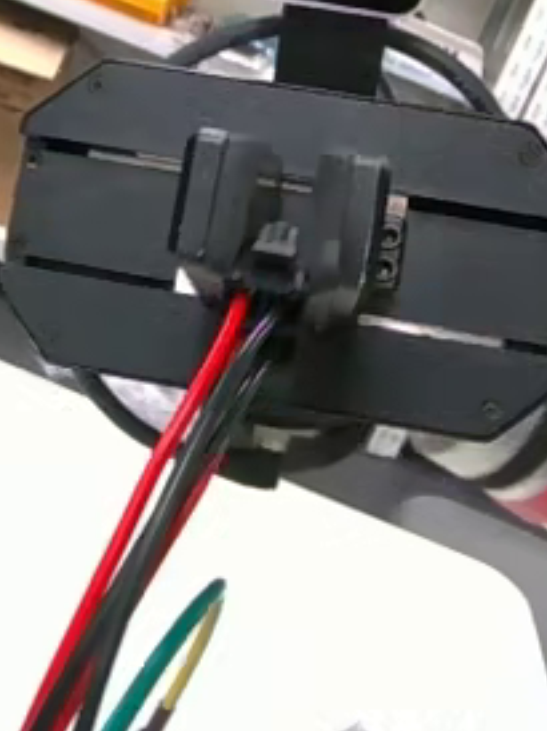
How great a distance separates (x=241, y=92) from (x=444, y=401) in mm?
74

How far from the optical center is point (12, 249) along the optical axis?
21.2 cm

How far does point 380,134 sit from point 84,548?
66.6 cm

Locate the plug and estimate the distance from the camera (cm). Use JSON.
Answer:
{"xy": [284, 257], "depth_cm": 14.8}

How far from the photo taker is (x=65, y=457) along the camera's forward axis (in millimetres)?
923

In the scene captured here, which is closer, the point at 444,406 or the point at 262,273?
the point at 262,273

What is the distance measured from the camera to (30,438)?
3.042ft

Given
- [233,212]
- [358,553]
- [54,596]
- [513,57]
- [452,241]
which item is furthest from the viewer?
[513,57]

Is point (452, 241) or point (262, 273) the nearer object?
point (262, 273)

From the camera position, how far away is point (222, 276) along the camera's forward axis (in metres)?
0.15

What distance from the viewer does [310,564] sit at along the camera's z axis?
3.046 feet

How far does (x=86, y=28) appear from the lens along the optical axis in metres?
2.48

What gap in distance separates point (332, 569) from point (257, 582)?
86 mm

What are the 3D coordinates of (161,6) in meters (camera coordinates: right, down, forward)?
(-0.259, -0.828, 2.326)

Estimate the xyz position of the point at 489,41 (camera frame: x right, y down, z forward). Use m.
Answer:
(0.525, -0.784, 2.455)

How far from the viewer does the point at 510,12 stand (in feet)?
7.79

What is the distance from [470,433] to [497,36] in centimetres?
241.5

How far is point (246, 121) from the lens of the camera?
8.20 inches
